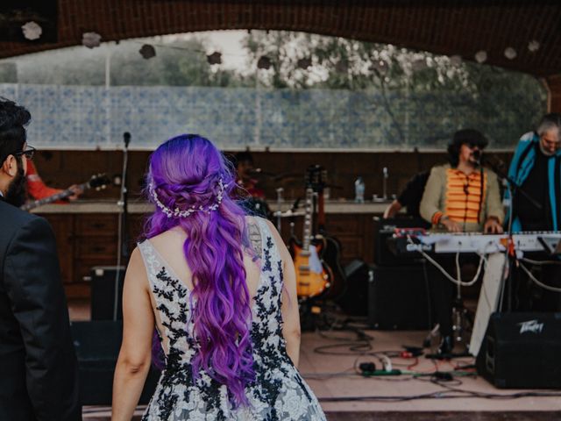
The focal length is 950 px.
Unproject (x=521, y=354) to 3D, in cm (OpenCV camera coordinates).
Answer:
(152, 91, 602)

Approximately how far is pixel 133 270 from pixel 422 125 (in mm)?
8875

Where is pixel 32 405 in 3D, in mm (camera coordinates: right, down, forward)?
(-652, 513, 2510)

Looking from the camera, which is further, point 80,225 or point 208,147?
point 80,225

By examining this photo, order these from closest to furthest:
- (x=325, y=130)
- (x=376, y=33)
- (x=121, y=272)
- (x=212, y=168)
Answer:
(x=212, y=168), (x=121, y=272), (x=376, y=33), (x=325, y=130)

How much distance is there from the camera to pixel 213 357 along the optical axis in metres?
2.56

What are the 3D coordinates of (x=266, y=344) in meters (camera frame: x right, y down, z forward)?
(-0.04, 0.38, 2.69)

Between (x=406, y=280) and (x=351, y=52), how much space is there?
3.49 metres

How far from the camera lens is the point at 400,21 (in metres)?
9.34

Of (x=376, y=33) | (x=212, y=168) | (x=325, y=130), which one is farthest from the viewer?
(x=325, y=130)

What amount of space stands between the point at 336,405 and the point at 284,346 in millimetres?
3048

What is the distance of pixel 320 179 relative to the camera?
27.0 ft

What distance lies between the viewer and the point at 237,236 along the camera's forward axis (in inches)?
103

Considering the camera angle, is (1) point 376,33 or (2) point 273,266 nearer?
(2) point 273,266

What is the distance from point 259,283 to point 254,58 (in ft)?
27.4

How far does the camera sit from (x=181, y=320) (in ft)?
8.42

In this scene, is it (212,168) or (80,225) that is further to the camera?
(80,225)

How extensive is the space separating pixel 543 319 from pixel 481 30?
4.20 meters

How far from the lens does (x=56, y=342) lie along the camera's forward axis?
2484mm

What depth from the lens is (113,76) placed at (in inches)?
416

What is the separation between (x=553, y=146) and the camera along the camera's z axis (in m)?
6.80

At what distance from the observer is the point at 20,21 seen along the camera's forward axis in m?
8.47

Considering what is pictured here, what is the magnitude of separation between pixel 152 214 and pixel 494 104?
9.01m
